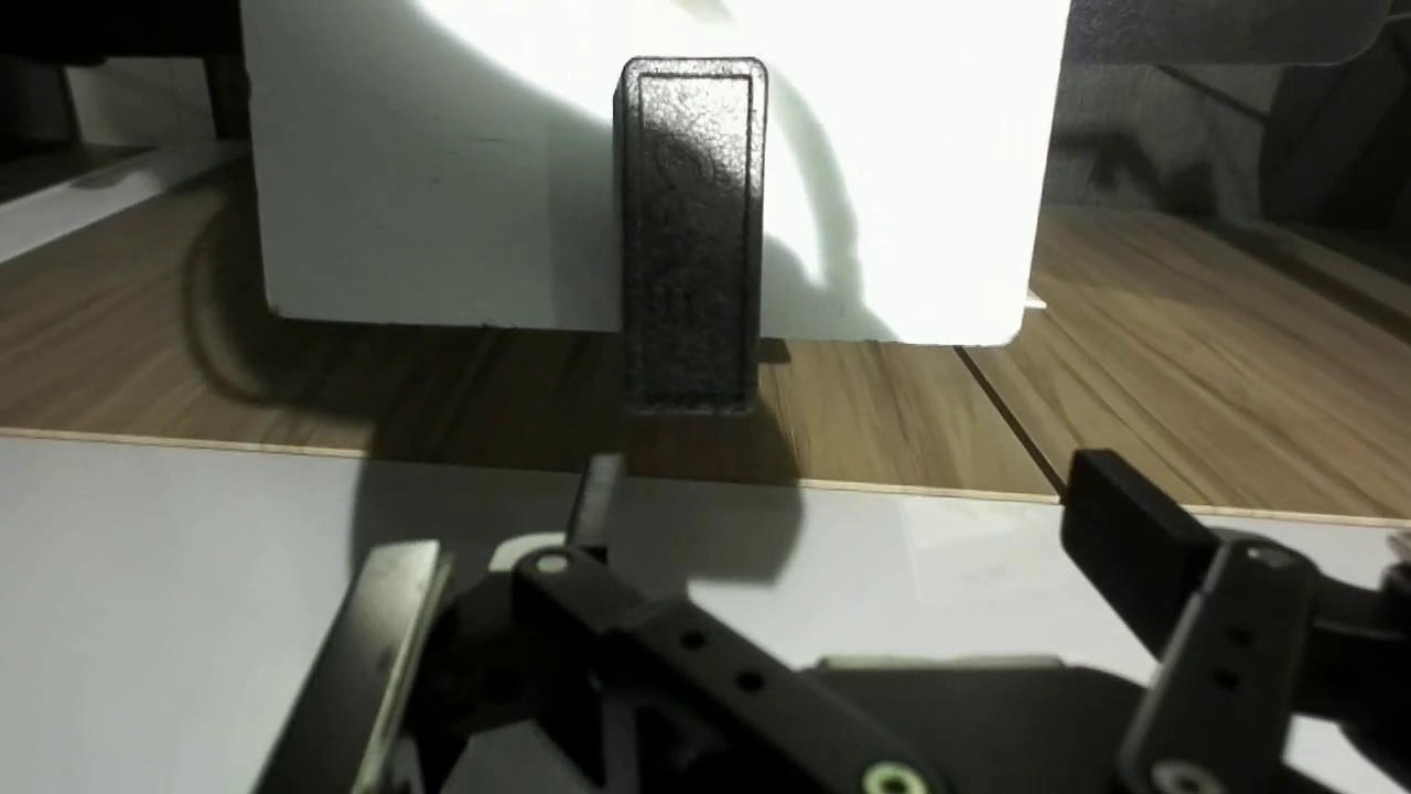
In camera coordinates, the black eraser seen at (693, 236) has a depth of 0.28 m.
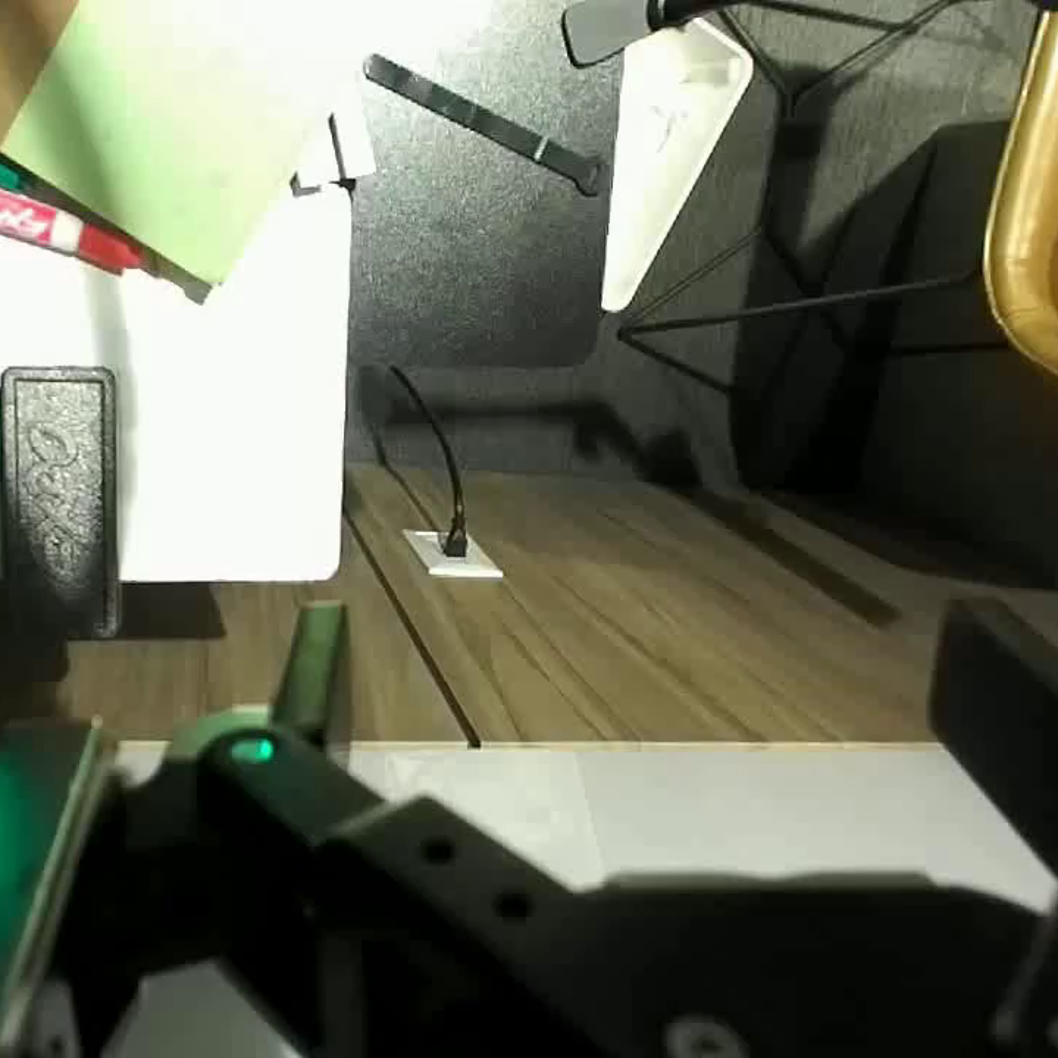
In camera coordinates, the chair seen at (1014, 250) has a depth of 0.87 m.
